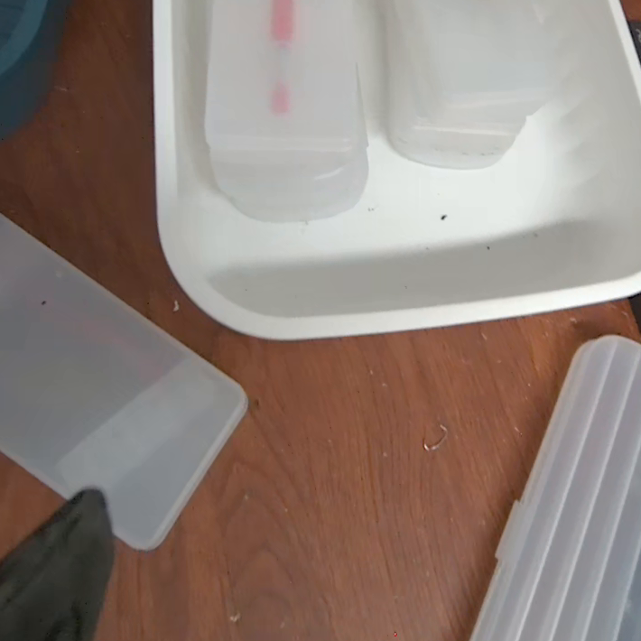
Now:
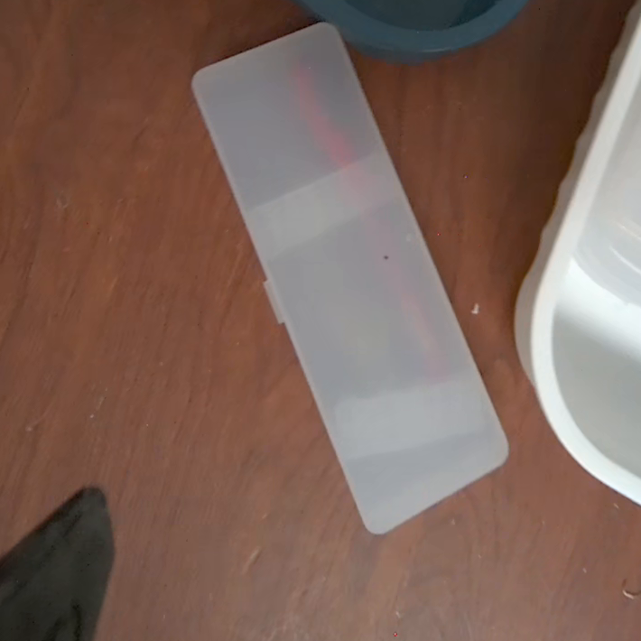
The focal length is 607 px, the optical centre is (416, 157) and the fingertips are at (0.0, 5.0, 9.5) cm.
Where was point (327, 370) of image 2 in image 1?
[35, 441]
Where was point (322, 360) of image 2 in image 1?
[26, 436]
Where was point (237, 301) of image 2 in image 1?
out of view
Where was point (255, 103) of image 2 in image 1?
out of view
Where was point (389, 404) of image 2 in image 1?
[115, 428]
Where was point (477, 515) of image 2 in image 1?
[265, 476]
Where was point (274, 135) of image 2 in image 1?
out of view
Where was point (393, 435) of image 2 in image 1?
[130, 452]
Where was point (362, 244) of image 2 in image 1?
[20, 309]
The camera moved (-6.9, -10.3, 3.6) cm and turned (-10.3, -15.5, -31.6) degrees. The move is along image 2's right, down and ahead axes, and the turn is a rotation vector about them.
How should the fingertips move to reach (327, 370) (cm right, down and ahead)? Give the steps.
Match in image 1: (35, 441)
Lens distortion: small
Corrected for the turn = (35, 441) rotated by (10.3, 15.5, 31.6) degrees = (190, 136)
Shift in y = 136 - 370 = -234 px
Pixels from centre = 136 - 157 = -21 px
Depth = (focal length · move down - pixels from centre · move ahead) / shift = (607 · (-10.3) - (-21) · 3.6) / (-234) = (-6252.1 - (-75.6)) / (-234) = -6176.5 / (-234) = 26.4 cm
Right of the camera ≈ -3.9 cm
Down from the camera ≈ 8.6 cm
Offset = (right, down, depth) - fingertips = (-3.9, 8.6, 26.4) - (0.0, 5.0, 9.5) = (-3.9, 3.6, 16.9) cm
Between the fingers? no
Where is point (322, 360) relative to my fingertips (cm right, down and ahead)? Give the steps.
Match in image 1: (26, 436)
Lens distortion: small
Corrected for the turn = (26, 436) rotated by (10.3, 15.5, 31.6) degrees = (186, 128)
Shift in y = 128 - 360 = -232 px
Pixels from centre = 128 - 157 = -29 px
Depth = (focal length · move down - pixels from centre · move ahead) / shift = (607 · (-10.3) - (-29) · 3.6) / (-232) = (-6252.1 - (-104.4)) / (-232) = -6147.7 / (-232) = 26.5 cm
Right of the camera ≈ -4.1 cm
Down from the camera ≈ 8.3 cm
Offset = (right, down, depth) - fingertips = (-4.1, 8.3, 26.5) - (0.0, 5.0, 9.5) = (-4.1, 3.3, 17.0) cm
Between the fingers? no
